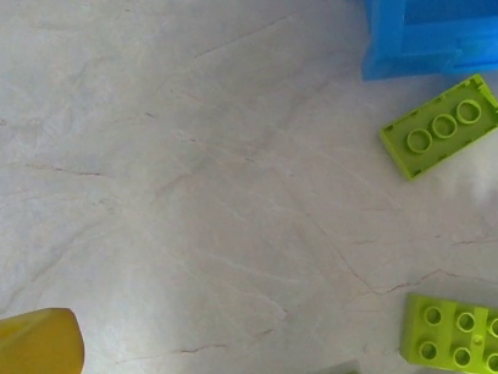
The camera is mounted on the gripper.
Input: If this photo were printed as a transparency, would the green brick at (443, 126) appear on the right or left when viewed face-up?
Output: right
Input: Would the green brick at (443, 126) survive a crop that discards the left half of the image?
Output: yes
